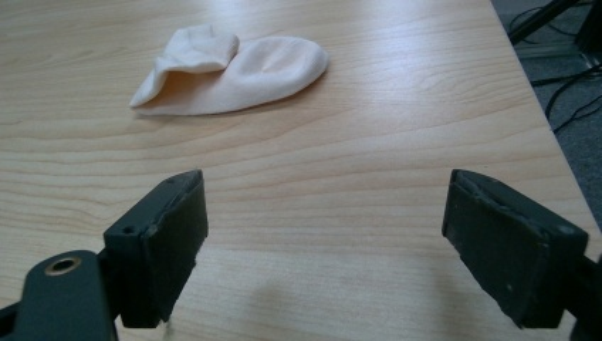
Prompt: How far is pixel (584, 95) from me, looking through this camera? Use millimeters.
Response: Approx. 1073 mm.

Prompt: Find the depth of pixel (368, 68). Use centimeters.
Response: Approx. 18.9 cm.

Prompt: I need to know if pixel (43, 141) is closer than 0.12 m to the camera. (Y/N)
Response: N.

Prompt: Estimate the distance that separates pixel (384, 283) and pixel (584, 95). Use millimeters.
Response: Approx. 1396 mm.

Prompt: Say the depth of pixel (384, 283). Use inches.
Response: Approx. 4.3 in.

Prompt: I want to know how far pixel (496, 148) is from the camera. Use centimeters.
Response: Approx. 13.6 cm.

